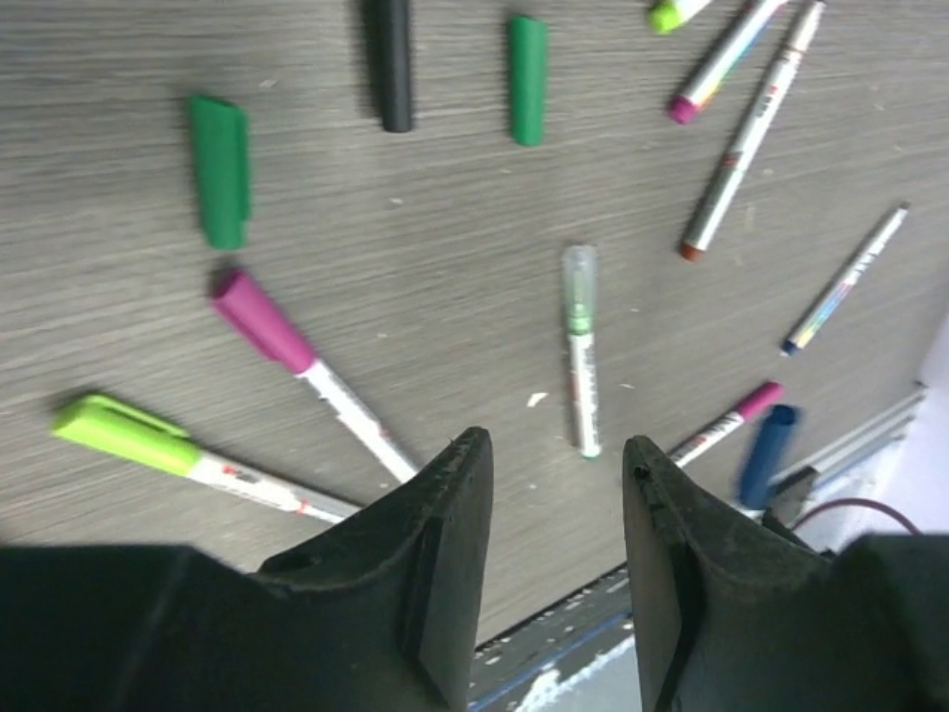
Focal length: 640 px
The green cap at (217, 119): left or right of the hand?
Easy: left.
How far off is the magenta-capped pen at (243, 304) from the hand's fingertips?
approx 11.2 centimeters
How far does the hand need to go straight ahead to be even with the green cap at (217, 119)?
7.2 centimeters.
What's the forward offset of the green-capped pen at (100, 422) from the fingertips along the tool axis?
2.5 centimeters ahead.
